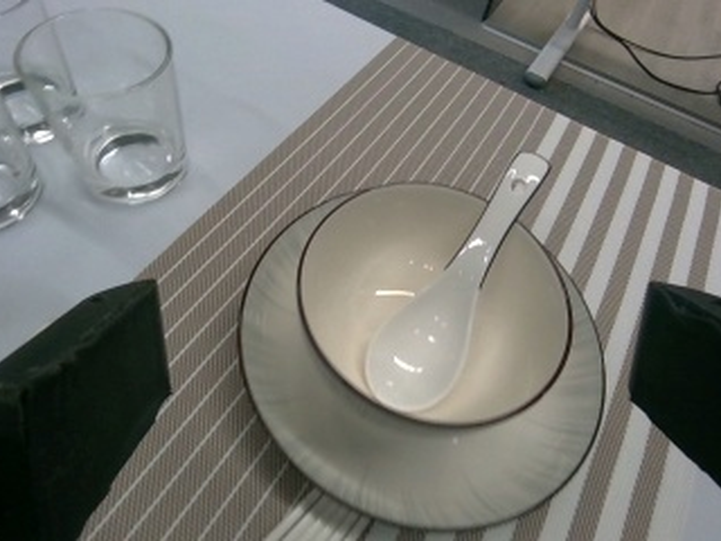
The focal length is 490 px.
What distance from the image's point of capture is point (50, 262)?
0.267 m

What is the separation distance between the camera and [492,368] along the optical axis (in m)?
0.235

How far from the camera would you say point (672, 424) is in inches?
3.08

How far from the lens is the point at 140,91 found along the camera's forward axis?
232 mm

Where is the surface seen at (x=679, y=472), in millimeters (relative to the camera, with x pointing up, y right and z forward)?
(-103, 162, 250)

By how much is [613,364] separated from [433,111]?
0.219 meters

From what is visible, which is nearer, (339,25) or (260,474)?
(260,474)

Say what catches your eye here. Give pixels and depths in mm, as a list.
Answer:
- white spoon (440, 327): 234 mm
- small plate (327, 449): 223 mm
- cream bowl (361, 271): 243 mm

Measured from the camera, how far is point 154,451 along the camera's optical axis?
0.730ft

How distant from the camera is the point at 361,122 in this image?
0.359m

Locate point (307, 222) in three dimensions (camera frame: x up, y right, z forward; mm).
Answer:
(26, -29, 267)

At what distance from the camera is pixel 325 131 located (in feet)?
1.145

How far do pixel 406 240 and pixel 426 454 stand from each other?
0.104 meters

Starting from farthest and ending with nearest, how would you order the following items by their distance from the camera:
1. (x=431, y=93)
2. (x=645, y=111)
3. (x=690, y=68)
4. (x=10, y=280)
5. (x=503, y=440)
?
(x=690, y=68) → (x=645, y=111) → (x=431, y=93) → (x=10, y=280) → (x=503, y=440)

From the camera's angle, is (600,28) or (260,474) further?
(600,28)

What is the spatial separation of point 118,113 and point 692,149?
5.450 feet

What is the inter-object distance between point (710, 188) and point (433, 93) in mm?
221

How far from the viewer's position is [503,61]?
155.1 centimetres
